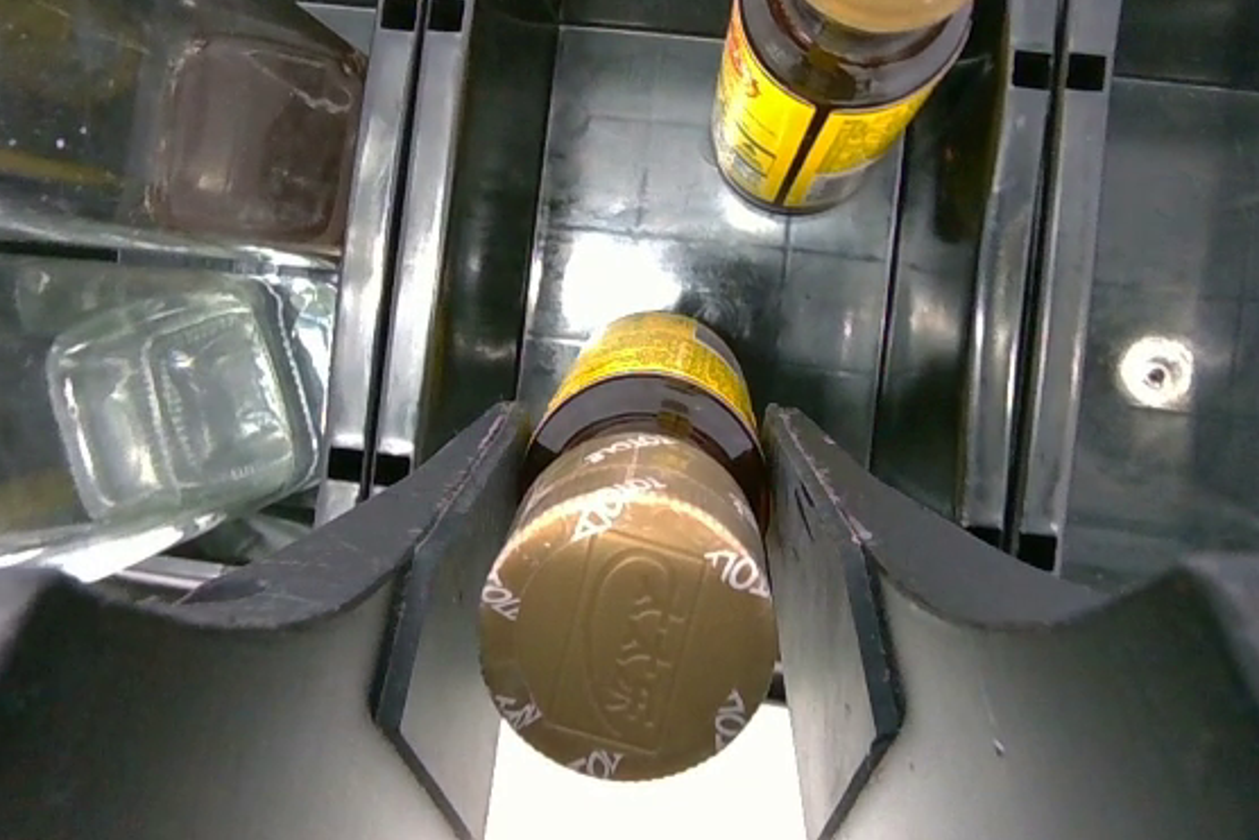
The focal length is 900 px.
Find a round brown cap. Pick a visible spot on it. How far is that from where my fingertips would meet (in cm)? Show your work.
Where the fingertips would meet: at (644, 424), depth ≈ 14.9 cm
Round brown cap: at (630, 637), depth ≈ 8.1 cm
Forward = object depth − fingertip depth = 8.1 − 14.9 = -6.8 cm
Right of the fingertips ≈ -0.1 cm
Down from the fingertips ≈ 1.0 cm
Total distance = √(forward² + right² + down²) = √((-6.8)² + (-0.1)² + 1.0²) = 6.9 cm
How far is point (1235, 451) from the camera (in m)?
0.234
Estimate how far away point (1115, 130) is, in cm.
23.9
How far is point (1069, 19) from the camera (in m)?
0.165
